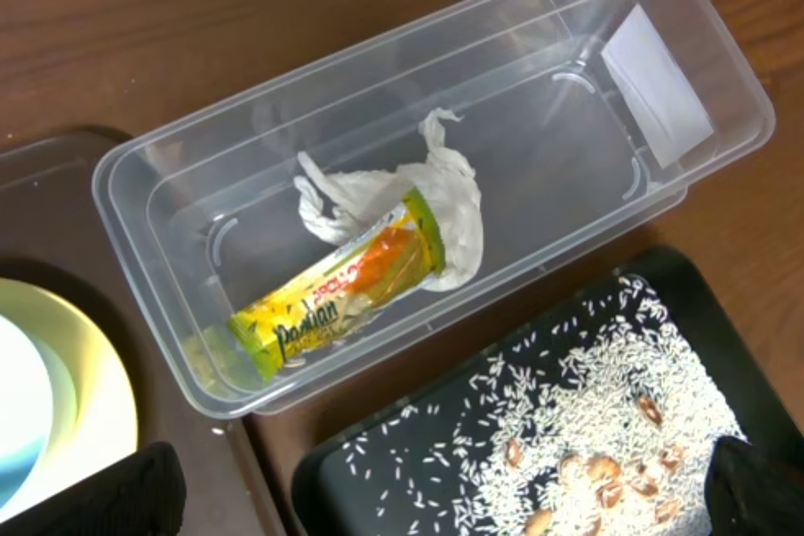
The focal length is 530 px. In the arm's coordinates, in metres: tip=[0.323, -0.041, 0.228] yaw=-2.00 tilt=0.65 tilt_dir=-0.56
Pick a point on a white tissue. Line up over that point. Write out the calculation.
White tissue: pixel (361, 195)
Going straight down, the gripper lands at: (399, 432)
Error right in the image: about -0.027 m
Error up in the image: about 0.138 m
Image right, in the arm's axes = (cos(yaw), sin(yaw)) = (cos(-2.00), sin(-2.00)) = (-0.416, -0.909)
Image up, in the arm's axes = (-sin(yaw), cos(yaw)) = (0.909, -0.416)
Move = error right * image right + error up * image up = -0.027 * (-0.416, -0.909) + 0.138 * (0.909, -0.416) = (0.137, -0.033) m
Goal = tip + move = (0.323, -0.041) + (0.137, -0.033) = (0.460, -0.074) m
Distance to move = sqrt(0.137^2 + (-0.033)^2) = 0.141 m
Already lined up (within 0.02 m)? 0.141 >= 0.02, so no
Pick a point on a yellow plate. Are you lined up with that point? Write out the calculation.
Yellow plate: pixel (54, 322)
Going straight down, the gripper lands at: (399, 432)
Error right in the image: about -0.196 m
Error up in the image: about 0.061 m
Image right, in the arm's axes = (cos(yaw), sin(yaw)) = (cos(-2.00), sin(-2.00)) = (-0.416, -0.909)
Image up, in the arm's axes = (-sin(yaw), cos(yaw)) = (0.909, -0.416)
Move = error right * image right + error up * image up = -0.196 * (-0.416, -0.909) + 0.061 * (0.909, -0.416) = (0.137, 0.153) m
Goal = tip + move = (0.323, -0.041) + (0.137, 0.153) = (0.460, 0.112) m
Distance to move = sqrt(0.137^2 + 0.153^2) = 0.205 m
Lined up (within 0.02 m)? 0.205 >= 0.02, so no
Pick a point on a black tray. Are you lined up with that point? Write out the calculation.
Black tray: pixel (334, 499)
Going straight down, the gripper lands at: (399, 432)
Error right in the image: about -0.038 m
Error up in the image: about -0.039 m
Image right, in the arm's axes = (cos(yaw), sin(yaw)) = (cos(-2.00), sin(-2.00)) = (-0.416, -0.909)
Image up, in the arm's axes = (-sin(yaw), cos(yaw)) = (0.909, -0.416)
Move = error right * image right + error up * image up = -0.038 * (-0.416, -0.909) + (-0.039) * (0.909, -0.416) = (-0.020, 0.051) m
Goal = tip + move = (0.323, -0.041) + (-0.020, 0.051) = (0.303, 0.010) m
Distance to move = sqrt((-0.020)^2 + 0.051^2) = 0.055 m
Lined up (within 0.02 m)? 0.055 >= 0.02, so no
